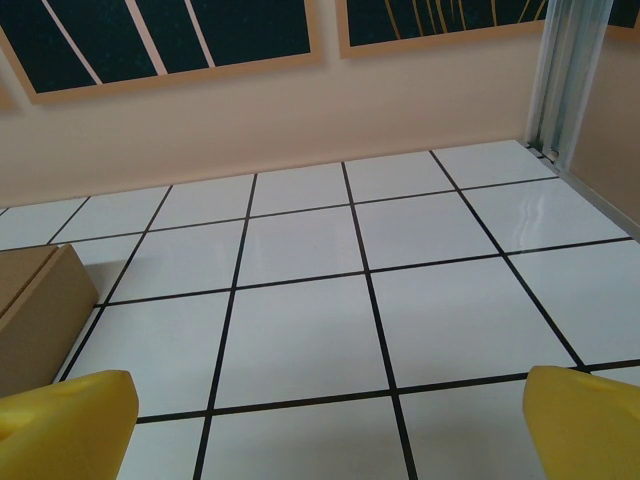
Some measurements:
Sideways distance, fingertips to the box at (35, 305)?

left 17.4 centimeters

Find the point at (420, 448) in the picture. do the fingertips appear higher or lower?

higher

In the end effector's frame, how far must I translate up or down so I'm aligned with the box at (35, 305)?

down 6.6 centimeters

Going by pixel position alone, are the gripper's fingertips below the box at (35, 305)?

yes

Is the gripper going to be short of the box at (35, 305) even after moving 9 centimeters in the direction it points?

yes

